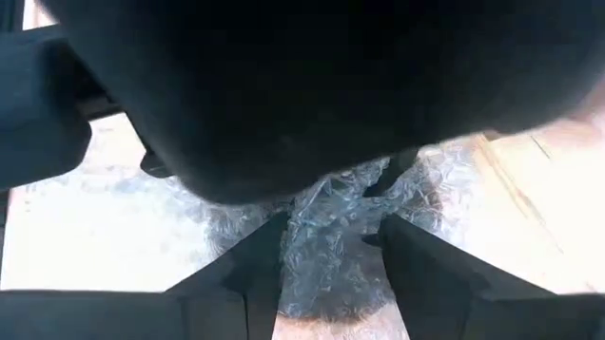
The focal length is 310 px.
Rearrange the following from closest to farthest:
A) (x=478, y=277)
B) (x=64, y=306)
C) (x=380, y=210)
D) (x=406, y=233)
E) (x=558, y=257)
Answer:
(x=64, y=306)
(x=478, y=277)
(x=406, y=233)
(x=380, y=210)
(x=558, y=257)

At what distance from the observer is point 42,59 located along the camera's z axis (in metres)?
0.067

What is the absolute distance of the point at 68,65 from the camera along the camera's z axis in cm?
6.8

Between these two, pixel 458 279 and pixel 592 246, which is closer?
pixel 458 279

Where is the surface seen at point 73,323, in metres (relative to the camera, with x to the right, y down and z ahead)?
(-0.027, 0.018, 0.035)

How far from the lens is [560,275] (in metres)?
0.180

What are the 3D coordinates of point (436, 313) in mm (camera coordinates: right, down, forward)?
(31, 33, 70)

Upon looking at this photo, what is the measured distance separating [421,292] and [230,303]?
0.050 metres

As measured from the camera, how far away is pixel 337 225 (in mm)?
125

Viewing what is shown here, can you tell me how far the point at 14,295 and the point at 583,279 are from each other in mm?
251

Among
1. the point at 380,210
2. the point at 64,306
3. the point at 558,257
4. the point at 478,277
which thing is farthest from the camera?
the point at 558,257

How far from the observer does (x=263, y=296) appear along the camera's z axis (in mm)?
69

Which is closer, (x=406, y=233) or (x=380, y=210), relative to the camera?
(x=406, y=233)

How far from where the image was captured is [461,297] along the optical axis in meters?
0.060

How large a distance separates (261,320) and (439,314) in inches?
1.58

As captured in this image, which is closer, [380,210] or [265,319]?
[265,319]

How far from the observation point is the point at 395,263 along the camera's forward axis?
0.301 ft

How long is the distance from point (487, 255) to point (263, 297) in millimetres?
165

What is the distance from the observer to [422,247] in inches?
3.06

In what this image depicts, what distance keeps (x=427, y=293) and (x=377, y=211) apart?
2.38 inches

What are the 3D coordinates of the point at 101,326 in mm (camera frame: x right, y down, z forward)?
(-23, 18, 36)

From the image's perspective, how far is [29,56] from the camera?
6.7 centimetres

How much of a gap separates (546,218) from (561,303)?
19.6 centimetres
